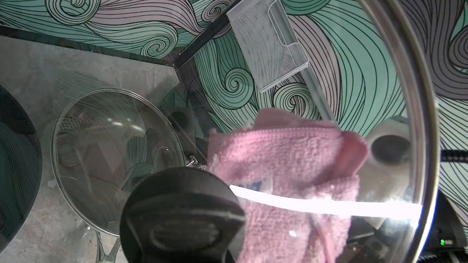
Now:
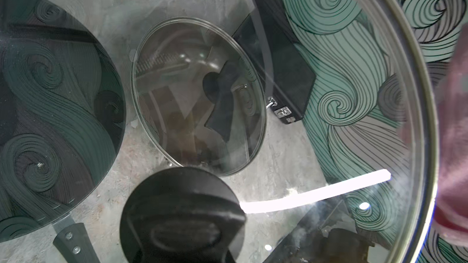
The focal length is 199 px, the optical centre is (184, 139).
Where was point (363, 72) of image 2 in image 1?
hidden
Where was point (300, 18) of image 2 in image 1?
[213, 95]
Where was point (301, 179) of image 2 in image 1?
hidden
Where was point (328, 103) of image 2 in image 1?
hidden
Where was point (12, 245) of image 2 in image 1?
out of view
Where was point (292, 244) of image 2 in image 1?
out of view
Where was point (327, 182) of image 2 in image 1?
hidden
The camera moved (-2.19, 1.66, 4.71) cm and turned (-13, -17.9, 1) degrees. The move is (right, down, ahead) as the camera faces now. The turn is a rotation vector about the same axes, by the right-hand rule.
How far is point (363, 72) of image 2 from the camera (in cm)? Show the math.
Match in image 1: hidden, so can't triangulate
Depth ≈ 57.7 cm
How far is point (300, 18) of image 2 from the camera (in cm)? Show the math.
Match in image 1: (213, 95)
Lens distortion: small, but non-square pixels can throw off triangulation
Depth ≈ 64.9 cm
